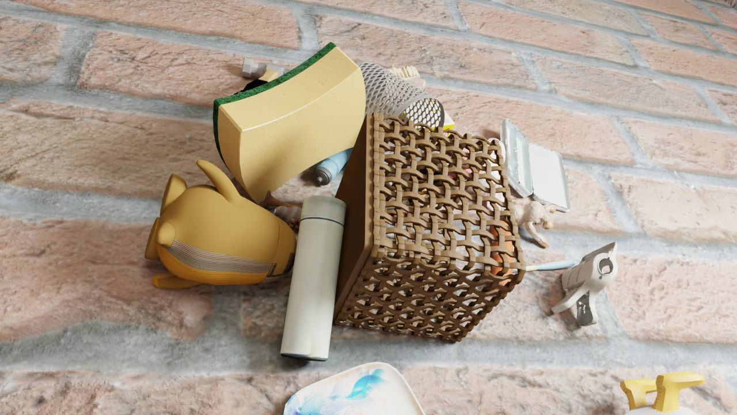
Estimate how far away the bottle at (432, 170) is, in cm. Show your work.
Edge pixels: (427, 144), (427, 204)
Physical size across the line of sight ~ 11.8 cm
Size in pixels = 204 - 144 = 60 px
Focal length ~ 530 px
Distance = focal length * physical size / size in pixels = 530 * 11.8 / 60 = 104.2 cm
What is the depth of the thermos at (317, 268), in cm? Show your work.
Edge pixels: (327, 196), (304, 359)
Physical size across the line of sight ~ 23.4 cm
Size in pixels = sqrt((327 - 304)**2 + (359 - 196)**2) = 165 px
Distance = focal length * physical size / size in pixels = 530 * 23.4 / 165 = 75.2 cm
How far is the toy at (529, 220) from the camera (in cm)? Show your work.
Edge pixels: (540, 202), (540, 246)
Physical size across the line of sight ~ 8.5 cm
Size in pixels = 246 - 202 = 44 px
Distance = focal length * physical size / size in pixels = 530 * 8.5 / 44 = 102.4 cm
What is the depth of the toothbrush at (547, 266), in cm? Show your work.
Edge pixels: (525, 269), (576, 263)
Physical size across the line of sight ~ 9.6 cm
Size in pixels = sqrt((576 - 525)**2 + (269 - 263)**2) = 51 px
Distance = focal length * physical size / size in pixels = 530 * 9.6 / 51 = 99.8 cm
